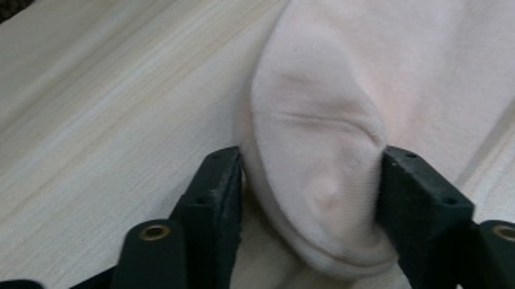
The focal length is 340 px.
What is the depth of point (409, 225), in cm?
7.7
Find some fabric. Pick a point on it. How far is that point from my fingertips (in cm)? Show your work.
Where the fingertips would meet: at (308, 175), depth ≈ 11.4 cm
Fabric: at (410, 44), depth ≈ 11.9 cm
Ahead = object depth - fingertip depth = 11.9 - 11.4 = 0.5 cm
Right of the fingertips ≈ 3.6 cm
Down from the fingertips ≈ -4.5 cm
Total distance = sqrt(ahead^2 + right^2 + down^2) = sqrt(0.5^2 + 3.6^2 + (-4.5)^2) = 5.8 cm
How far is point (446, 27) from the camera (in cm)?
12.3
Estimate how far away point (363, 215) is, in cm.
9.1
